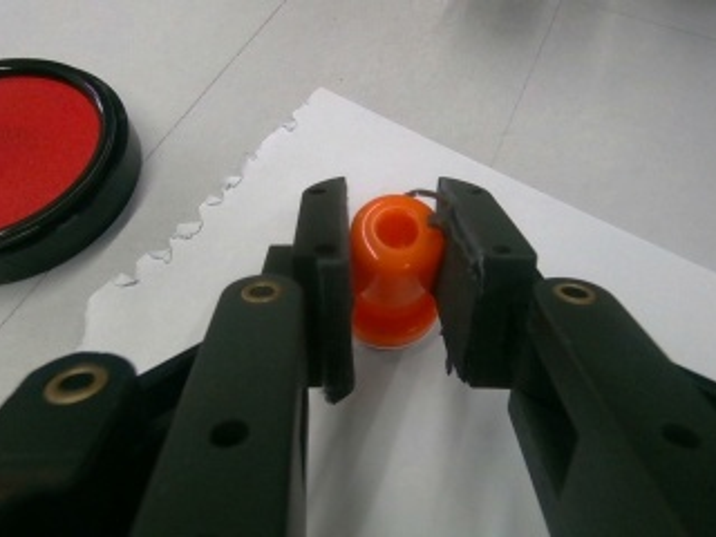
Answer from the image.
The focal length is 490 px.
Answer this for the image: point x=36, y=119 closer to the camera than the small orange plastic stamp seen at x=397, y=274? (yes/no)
No.

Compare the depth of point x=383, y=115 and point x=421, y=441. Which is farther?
Point x=383, y=115 sits farther back.

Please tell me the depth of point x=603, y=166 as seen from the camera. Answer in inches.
I'd say 5.6 inches.

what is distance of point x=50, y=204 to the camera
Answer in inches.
I'd say 4.6 inches.

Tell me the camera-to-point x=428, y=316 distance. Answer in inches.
Point x=428, y=316 sits about 4.0 inches away.

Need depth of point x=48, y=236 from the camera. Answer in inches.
Close to 4.5 inches.

